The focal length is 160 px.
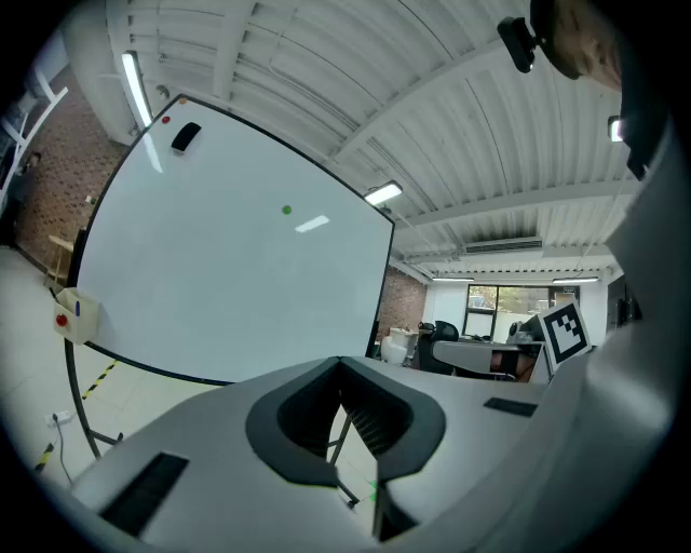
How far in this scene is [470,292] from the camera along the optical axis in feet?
14.480

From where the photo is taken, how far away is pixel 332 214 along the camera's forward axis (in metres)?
0.672

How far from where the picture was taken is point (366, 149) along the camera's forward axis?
163.4 centimetres

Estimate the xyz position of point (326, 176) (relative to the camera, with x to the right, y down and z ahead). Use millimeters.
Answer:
(-80, -435, 652)

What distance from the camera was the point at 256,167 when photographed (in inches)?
18.56

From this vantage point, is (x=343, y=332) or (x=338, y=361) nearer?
(x=338, y=361)

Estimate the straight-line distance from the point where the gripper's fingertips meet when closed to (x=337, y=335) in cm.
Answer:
63.1

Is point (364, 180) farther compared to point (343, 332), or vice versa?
point (364, 180)

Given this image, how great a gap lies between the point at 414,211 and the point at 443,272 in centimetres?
292.7

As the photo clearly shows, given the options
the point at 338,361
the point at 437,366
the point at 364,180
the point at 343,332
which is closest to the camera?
the point at 338,361

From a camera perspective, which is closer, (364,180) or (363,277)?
(363,277)

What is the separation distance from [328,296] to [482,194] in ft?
8.168

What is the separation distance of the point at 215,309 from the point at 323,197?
0.577 m

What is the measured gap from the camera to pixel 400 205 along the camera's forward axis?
2559 millimetres

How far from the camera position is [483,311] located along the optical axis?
400.5cm

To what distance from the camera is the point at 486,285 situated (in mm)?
4015

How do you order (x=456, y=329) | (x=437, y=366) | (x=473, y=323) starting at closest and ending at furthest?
1. (x=437, y=366)
2. (x=456, y=329)
3. (x=473, y=323)

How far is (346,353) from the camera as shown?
0.735 meters

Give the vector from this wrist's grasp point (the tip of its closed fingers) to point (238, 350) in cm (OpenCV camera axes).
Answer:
(-35.7, 19.4, 34.1)

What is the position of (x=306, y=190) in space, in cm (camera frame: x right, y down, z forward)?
(-15.3, -33.6, 59.5)

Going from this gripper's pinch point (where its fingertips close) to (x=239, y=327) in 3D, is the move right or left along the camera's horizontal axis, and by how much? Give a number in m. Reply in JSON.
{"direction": "left", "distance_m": 0.346}

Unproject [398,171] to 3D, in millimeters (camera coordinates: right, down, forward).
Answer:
(700, -1347, 1843)

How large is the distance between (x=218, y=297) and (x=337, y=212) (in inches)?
22.11

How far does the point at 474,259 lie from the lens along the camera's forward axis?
9.407 feet

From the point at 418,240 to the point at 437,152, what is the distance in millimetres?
2243

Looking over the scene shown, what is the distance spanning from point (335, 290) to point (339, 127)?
180.5cm

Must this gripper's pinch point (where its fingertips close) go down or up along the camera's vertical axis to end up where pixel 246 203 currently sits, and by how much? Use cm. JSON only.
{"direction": "up", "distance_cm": 28.9}
